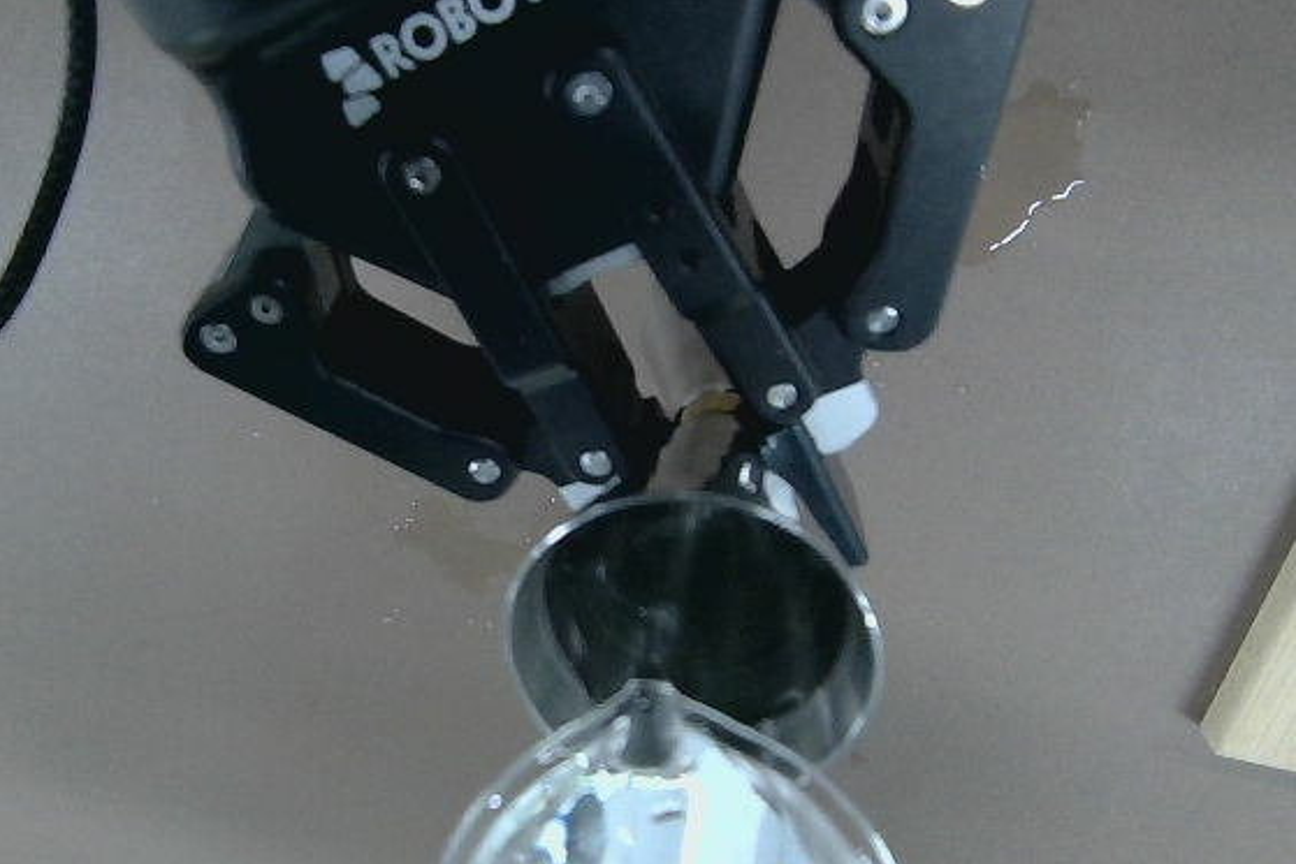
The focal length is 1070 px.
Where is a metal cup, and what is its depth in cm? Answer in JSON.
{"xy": [701, 591], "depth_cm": 17.6}
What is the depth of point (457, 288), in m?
0.175
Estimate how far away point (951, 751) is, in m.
0.441
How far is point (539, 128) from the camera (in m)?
0.159
